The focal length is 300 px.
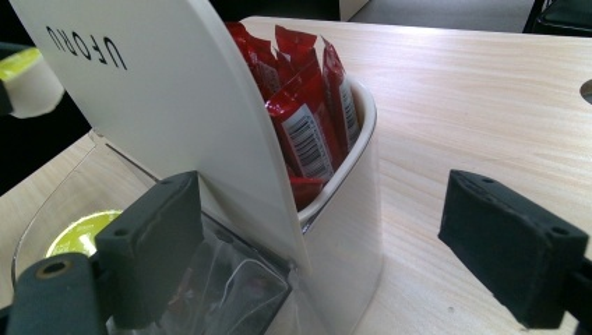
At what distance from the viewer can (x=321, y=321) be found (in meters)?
0.134

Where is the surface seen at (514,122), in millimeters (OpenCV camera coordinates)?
(189, -39, 259)

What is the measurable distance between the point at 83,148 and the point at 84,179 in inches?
3.17

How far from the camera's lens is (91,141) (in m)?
0.434

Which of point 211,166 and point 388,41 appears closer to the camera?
point 211,166

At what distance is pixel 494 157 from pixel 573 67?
13.7 centimetres

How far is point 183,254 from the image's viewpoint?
0.246 ft

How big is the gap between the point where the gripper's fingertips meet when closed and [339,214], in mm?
13

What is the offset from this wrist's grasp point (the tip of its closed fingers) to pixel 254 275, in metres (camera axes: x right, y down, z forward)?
(-0.024, 0.035, 0.003)

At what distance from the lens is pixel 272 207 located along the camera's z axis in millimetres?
78

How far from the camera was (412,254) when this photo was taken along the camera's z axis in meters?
0.210

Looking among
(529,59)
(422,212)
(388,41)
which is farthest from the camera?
(388,41)

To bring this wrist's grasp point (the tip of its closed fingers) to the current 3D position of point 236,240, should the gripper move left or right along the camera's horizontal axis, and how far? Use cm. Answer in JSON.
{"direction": "left", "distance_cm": 3.2}

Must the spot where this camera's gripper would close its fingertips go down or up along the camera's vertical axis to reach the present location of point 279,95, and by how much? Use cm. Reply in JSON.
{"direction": "up", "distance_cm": 3.0}

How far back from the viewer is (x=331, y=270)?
119mm

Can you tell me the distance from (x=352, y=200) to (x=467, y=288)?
0.425 feet

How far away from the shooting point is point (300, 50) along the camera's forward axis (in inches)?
4.65

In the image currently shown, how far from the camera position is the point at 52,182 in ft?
1.279

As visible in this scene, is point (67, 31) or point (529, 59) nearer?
point (67, 31)

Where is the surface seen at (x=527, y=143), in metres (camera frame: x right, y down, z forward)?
(0.187, -0.019, 0.243)

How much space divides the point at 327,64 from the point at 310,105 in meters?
0.017

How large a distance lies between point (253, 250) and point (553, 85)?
31.6cm

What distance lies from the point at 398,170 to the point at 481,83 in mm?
137

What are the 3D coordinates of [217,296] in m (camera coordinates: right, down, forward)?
(-0.031, 0.051, 0.118)

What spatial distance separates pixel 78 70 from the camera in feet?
0.317

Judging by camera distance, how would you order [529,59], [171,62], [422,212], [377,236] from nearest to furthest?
[171,62] < [377,236] < [422,212] < [529,59]
